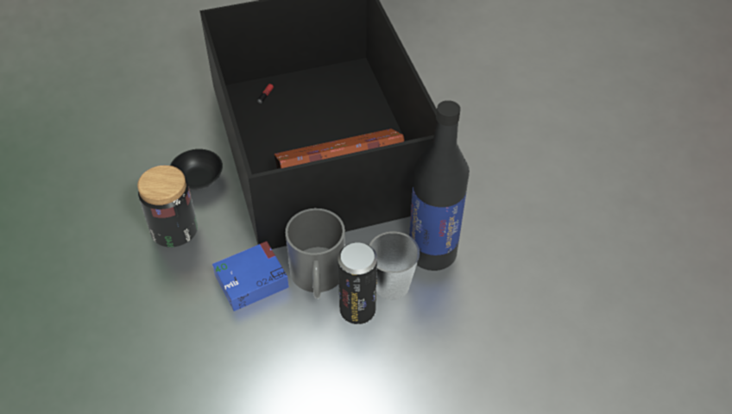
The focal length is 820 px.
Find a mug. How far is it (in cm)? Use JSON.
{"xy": [314, 238], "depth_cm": 124.9}
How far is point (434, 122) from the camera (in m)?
1.233
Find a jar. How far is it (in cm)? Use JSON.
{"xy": [167, 206], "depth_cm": 119.5}
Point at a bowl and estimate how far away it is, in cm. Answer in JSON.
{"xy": [198, 167], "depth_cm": 137.4}
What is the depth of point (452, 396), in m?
1.110
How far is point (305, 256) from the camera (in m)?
1.152
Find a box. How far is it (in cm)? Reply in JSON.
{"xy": [250, 276], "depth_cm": 119.8}
